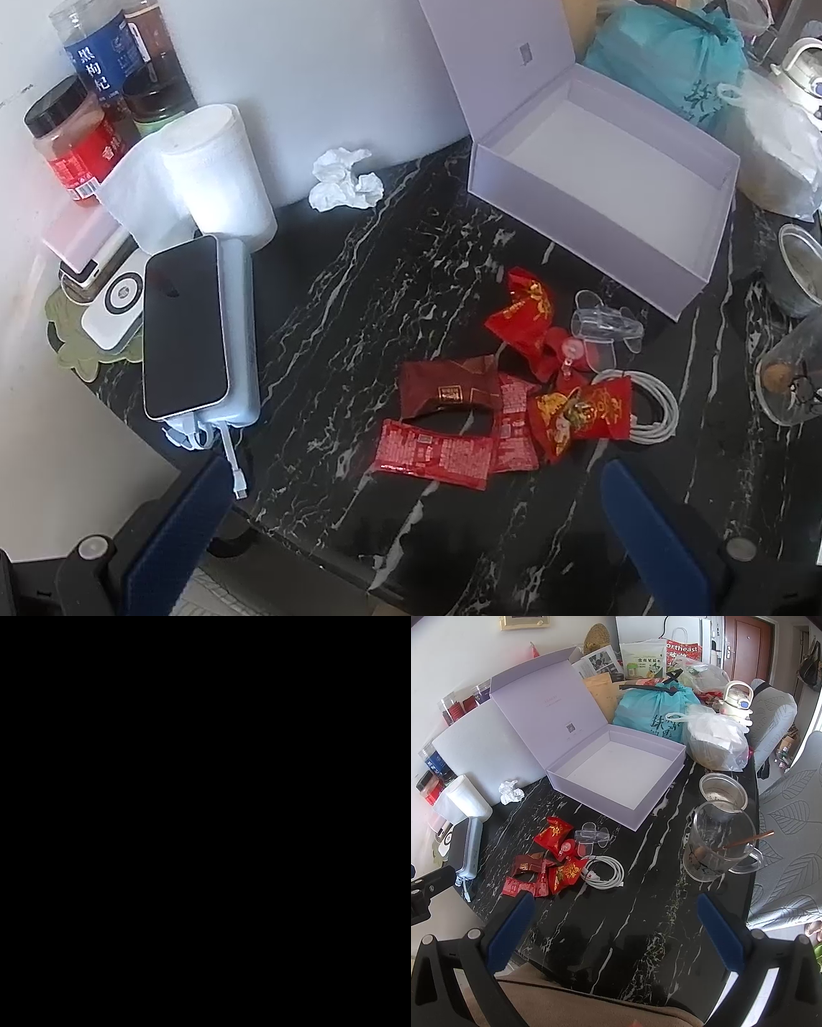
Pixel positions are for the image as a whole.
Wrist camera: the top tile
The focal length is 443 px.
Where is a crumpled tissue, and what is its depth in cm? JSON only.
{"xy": [345, 178], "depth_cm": 37.7}
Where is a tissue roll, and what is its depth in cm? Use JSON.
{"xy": [219, 166], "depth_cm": 27.5}
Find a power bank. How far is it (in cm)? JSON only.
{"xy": [197, 332], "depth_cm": 28.8}
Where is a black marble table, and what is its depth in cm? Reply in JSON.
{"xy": [406, 290], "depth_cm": 36.4}
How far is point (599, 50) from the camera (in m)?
0.42
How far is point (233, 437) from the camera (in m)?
0.30
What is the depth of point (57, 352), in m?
0.32
